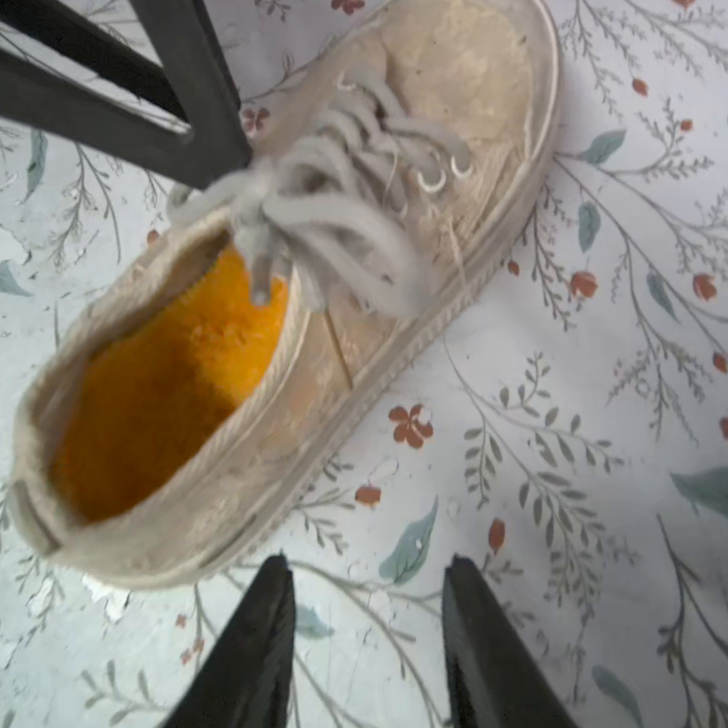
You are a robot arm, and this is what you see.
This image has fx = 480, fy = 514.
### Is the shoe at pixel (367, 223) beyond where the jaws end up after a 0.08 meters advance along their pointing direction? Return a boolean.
false

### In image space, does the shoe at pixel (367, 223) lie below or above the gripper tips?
above

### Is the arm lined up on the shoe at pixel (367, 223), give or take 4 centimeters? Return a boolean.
false

